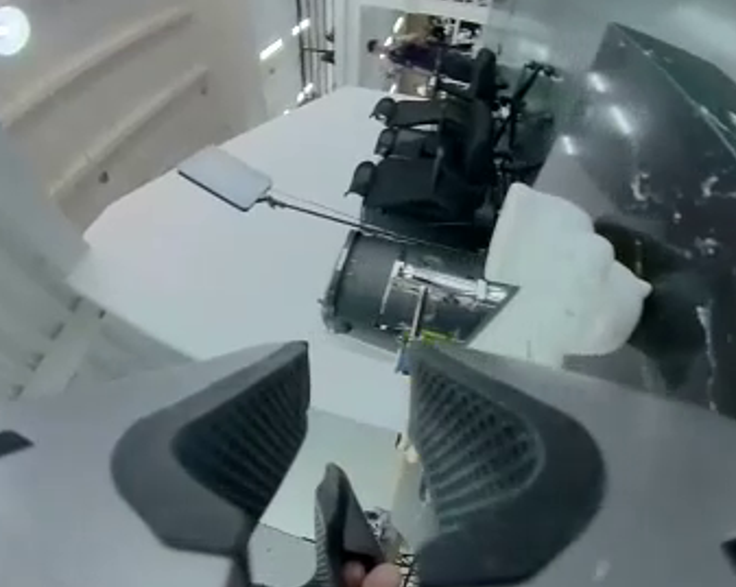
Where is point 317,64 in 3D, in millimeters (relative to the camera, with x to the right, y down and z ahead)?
(-1200, -5363, 6498)

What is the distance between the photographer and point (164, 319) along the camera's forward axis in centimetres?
170.5

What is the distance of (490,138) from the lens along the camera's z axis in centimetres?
155.1

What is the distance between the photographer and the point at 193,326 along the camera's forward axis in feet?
5.746

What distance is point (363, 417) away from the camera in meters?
1.482

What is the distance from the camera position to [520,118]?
2.163 metres

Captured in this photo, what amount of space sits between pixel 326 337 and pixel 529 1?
3.455 meters

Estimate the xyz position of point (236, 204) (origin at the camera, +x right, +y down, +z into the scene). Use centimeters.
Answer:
(-63.9, -40.9, 149.3)

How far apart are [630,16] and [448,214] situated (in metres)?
1.496

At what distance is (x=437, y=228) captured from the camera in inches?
89.76

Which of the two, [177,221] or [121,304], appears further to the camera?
[177,221]

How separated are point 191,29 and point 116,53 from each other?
2111 millimetres

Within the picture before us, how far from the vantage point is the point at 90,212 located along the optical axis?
484.9 cm

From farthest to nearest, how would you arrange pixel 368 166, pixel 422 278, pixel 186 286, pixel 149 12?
pixel 149 12
pixel 368 166
pixel 186 286
pixel 422 278

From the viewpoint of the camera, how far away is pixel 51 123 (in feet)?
11.316

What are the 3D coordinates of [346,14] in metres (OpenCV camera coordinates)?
(-0.387, -5.238, 4.782)

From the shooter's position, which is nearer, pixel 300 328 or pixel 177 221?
pixel 300 328

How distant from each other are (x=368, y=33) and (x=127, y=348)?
6856 mm

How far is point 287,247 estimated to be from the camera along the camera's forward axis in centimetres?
224.6

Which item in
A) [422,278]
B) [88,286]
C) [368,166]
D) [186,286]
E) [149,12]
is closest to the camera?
[422,278]

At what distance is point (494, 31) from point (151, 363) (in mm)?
6317

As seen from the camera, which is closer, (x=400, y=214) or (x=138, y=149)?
(x=400, y=214)

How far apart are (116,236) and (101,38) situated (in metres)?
4.421
